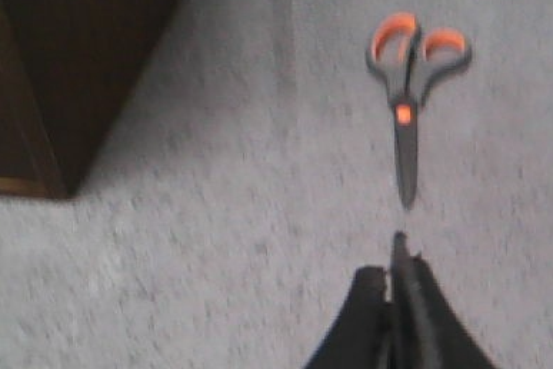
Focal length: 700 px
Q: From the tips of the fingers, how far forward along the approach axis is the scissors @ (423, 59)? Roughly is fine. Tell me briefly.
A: Roughly 40 cm ahead of the tips.
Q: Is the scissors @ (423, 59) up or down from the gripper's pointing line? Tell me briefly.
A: Shift down.
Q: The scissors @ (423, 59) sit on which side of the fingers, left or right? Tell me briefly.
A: That's right.
